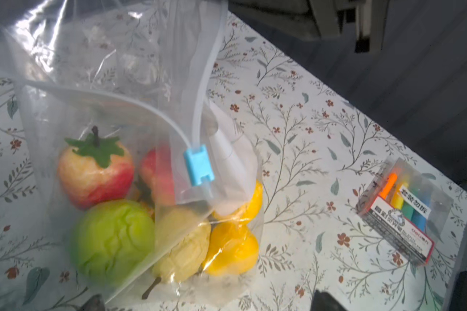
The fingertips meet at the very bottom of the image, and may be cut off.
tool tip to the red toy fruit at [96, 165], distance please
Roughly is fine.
16 cm.
